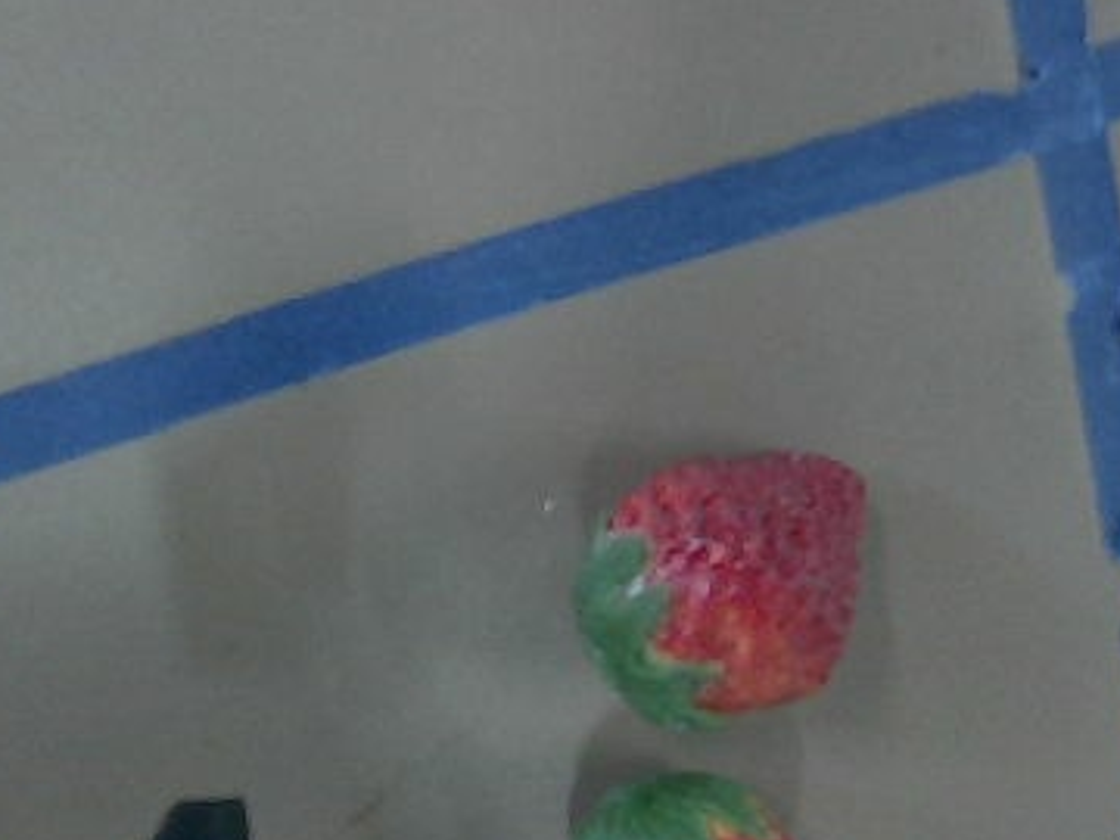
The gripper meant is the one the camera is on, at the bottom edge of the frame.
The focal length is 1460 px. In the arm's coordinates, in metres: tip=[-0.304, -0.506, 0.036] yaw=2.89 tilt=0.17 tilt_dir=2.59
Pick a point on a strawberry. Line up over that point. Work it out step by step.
Strawberry: at (720, 580)
Going straight down, the gripper lands at: (630, 706)
Error right in the picture ≈ 0.006 m
Error up in the picture ≈ 0.026 m
Picture right, in the arm's axes = (cos(yaw), sin(yaw)) = (cos(2.89), sin(2.89)) = (-0.969, 0.249)
Picture up, in the arm's axes = (-sin(yaw), cos(yaw)) = (-0.249, -0.969)
Move = error right × picture right + error up × picture up = 0.006 × (-0.969, 0.249) + 0.026 × (-0.249, -0.969) = (-0.012, -0.024) m
New position = tip + move = (-0.304, -0.506) + (-0.012, -0.024) = (-0.316, -0.530) m
Length of the move = √((-0.012)² + (-0.024)²) = 0.027 m
Already lined up (within 0.02 m)? 0.027 ≥ 0.02, so no
